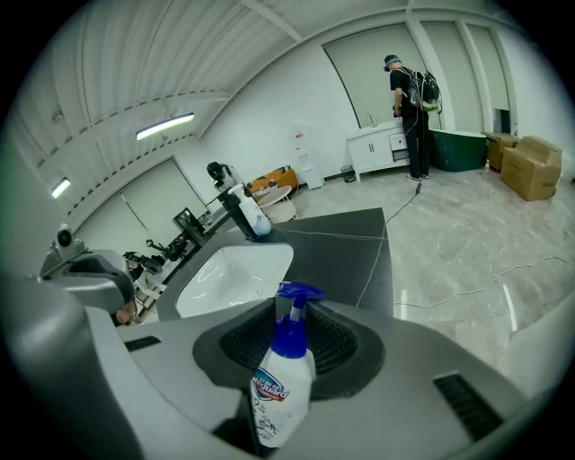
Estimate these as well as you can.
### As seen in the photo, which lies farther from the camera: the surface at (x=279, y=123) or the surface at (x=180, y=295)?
The surface at (x=279, y=123).

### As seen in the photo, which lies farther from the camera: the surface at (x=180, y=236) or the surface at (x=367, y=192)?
The surface at (x=180, y=236).

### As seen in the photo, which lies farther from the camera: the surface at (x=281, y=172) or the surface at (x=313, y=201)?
The surface at (x=281, y=172).

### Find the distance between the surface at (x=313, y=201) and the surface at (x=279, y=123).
1.80 metres.

